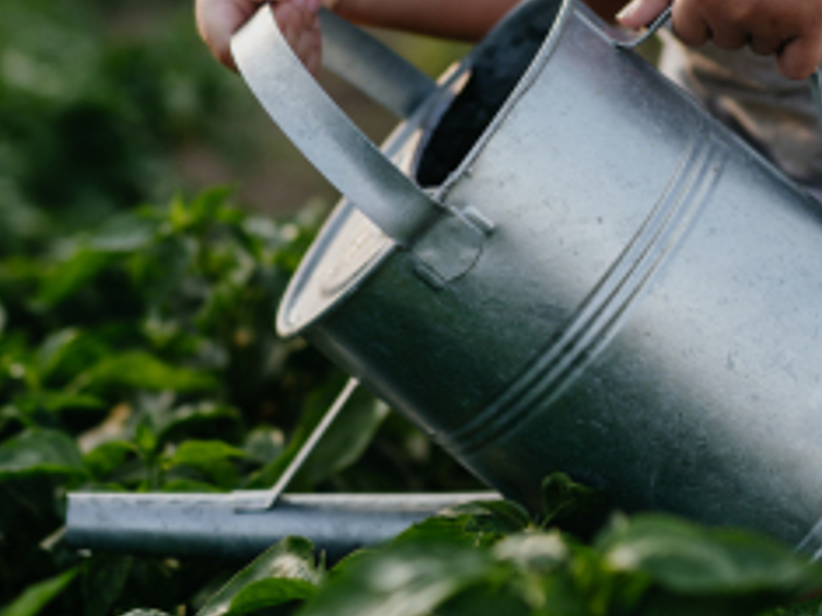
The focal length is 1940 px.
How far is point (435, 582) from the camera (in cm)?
55.3
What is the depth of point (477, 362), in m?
0.69
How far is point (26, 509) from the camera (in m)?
0.84
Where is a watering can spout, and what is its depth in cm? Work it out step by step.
Position in the image: (246, 526)
Endpoints: (64, 526), (498, 498)
Span in pixels = √((498 − 64)² + (526 − 498)²) = 435 px
True span ≈ 16.6 cm
Distance from the camera = focal length × true span / span in pixels = 1940 × 16.6 / 435 = 74.0 cm
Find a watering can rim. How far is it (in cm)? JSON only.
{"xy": [414, 145], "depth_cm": 81.9}
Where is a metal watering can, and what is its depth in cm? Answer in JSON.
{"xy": [578, 295], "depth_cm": 68.2}
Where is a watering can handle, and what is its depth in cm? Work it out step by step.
Position in the image: (351, 145)
Endpoints: (257, 12), (466, 271)
Span in pixels = √((466 − 257)² + (271 − 12)²) = 333 px
True span ≈ 11.4 cm
Distance from the camera = focal length × true span / span in pixels = 1940 × 11.4 / 333 = 66.4 cm
